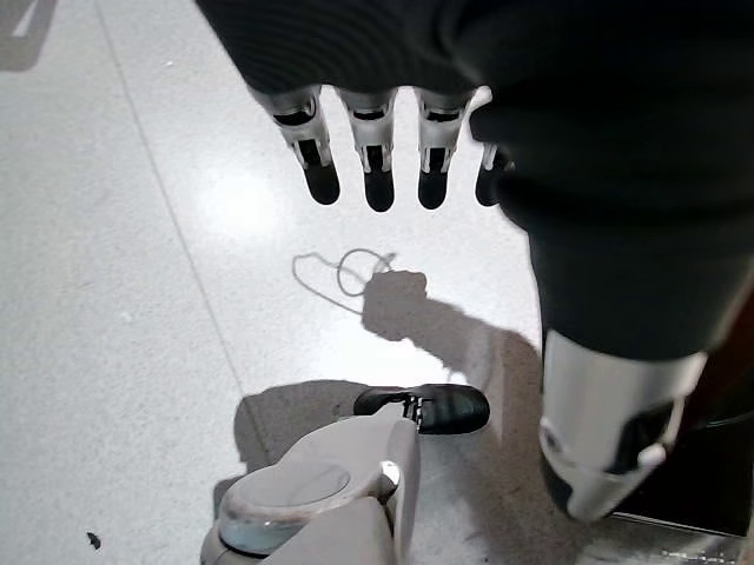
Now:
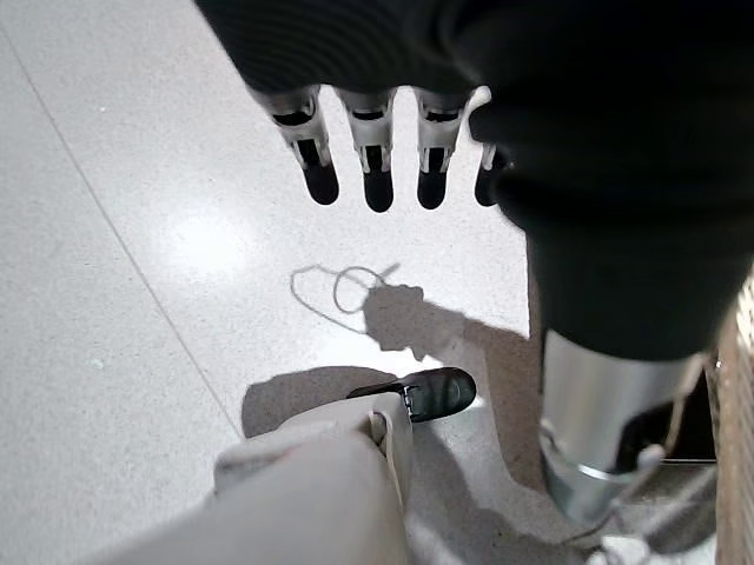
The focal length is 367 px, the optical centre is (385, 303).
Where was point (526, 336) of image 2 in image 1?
hidden
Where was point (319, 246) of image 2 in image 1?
[360, 240]
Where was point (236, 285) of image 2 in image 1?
[271, 264]
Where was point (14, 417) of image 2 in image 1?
[38, 354]
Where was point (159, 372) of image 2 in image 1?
[183, 336]
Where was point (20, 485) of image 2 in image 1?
[33, 421]
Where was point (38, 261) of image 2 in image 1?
[84, 206]
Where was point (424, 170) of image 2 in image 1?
on the gripper
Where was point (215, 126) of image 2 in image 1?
hidden
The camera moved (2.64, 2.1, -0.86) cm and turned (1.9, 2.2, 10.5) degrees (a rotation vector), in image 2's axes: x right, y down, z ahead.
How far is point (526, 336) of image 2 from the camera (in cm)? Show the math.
Match in image 1: hidden, so can't triangulate
Depth ≈ 56.1 cm
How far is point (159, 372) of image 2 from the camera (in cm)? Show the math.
Match in image 1: (183, 336)
Lens distortion: small
With the camera's turn undone = (183, 336) rotated by (-1.9, -2.2, -10.5) degrees = (174, 388)
Disparity in y = 388 - 372 = 16 px
Pixels from centre = 388 - 303 = 85 px
Depth = (focal length × move down - pixels from centre × move ahead) / disparity = (367 × 2.1 - 85 × (-0.86)) / 16 = (770.7 - (-73.1)) / 16 = 843.8 / 16 = 52.7 cm
